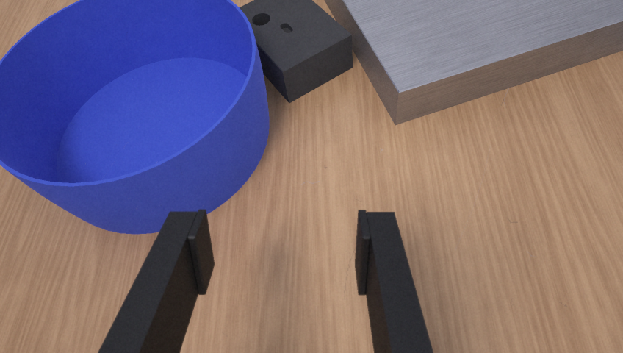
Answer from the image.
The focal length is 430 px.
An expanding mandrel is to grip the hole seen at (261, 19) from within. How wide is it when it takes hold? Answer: 12mm.
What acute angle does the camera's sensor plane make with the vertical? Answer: 58°.
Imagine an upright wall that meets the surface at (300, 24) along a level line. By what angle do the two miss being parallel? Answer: 90°.
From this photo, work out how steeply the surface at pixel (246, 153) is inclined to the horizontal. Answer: 85°.
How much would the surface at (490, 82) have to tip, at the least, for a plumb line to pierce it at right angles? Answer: 90°.
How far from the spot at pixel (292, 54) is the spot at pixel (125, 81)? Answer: 121mm.
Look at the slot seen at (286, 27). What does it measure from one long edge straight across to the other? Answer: 5mm.
